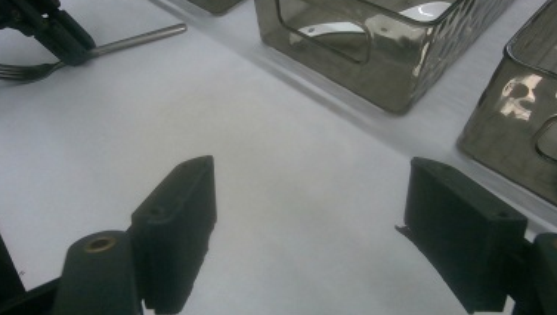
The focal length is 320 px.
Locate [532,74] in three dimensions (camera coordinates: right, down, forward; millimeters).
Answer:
(118, -38, 146)

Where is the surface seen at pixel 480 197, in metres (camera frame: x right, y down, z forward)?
(0.048, 0.009, 0.075)

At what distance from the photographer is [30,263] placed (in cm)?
19.8

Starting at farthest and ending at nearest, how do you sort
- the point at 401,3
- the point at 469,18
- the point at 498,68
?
the point at 401,3
the point at 469,18
the point at 498,68

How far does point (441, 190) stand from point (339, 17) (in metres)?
0.16

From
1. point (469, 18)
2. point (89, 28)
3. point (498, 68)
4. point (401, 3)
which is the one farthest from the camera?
point (89, 28)

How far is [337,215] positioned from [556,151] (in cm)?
11.9

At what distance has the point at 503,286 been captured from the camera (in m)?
0.07

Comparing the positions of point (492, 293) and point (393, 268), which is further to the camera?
point (393, 268)

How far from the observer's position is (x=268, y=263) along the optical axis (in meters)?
0.18

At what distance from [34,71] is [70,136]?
0.309 feet

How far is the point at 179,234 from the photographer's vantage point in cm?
7.0

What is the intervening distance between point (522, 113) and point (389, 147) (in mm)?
77

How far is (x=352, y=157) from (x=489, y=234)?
152mm

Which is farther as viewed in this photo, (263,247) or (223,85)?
(223,85)

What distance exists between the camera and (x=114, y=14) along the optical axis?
0.35 metres

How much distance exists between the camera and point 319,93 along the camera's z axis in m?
0.25

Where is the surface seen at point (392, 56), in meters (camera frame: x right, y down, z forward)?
(0.070, -0.062, 0.197)

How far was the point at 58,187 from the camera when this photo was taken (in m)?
0.23

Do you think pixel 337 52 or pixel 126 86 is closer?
pixel 337 52

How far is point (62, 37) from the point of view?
0.926 feet

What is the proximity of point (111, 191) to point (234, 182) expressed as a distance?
0.09 meters

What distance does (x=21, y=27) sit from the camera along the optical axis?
10.38 inches
